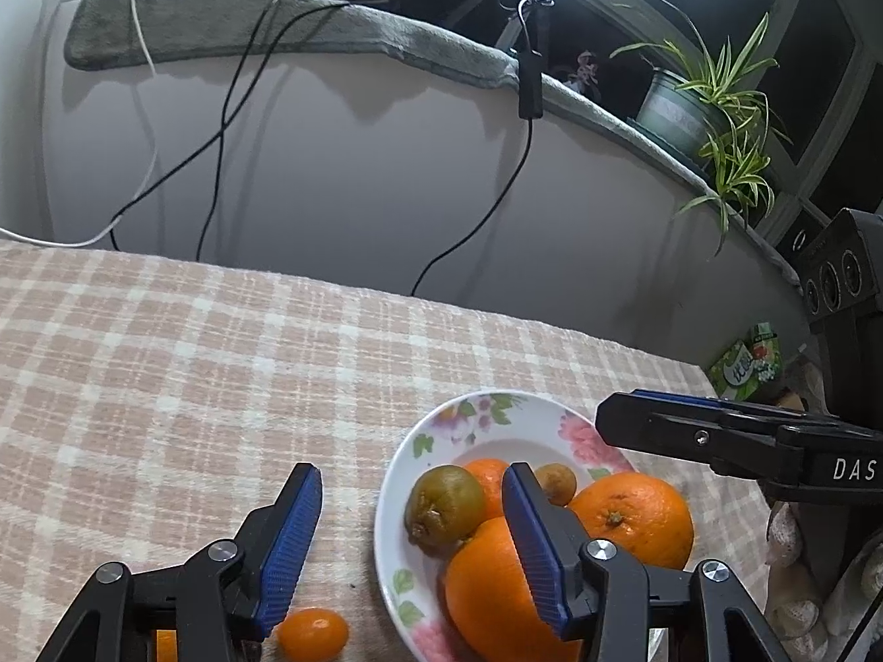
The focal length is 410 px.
In a horizontally flipped copy of this photo, is the small orange fruit seen at (312,635) to the left or right of the green fruit seen at (447,501)?
right
From the viewpoint of someone looking back toward the camera, is the small orange fruit seen at (312,635) left of the green fruit seen at (447,501)?
no
Hit the beige checked cloth seen at (88,406) from its right side, as seen in the image: would it move toward the picture's middle?
no
